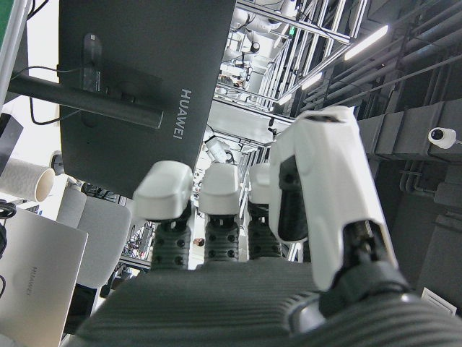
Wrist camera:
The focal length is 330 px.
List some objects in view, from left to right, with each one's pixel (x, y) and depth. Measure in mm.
white paper cup: [19, 178], 744 mm
silver Huawei laptop: [40, 262], 802 mm
gray office chair: [107, 223], 1785 mm
black Huawei monitor: [165, 56], 615 mm

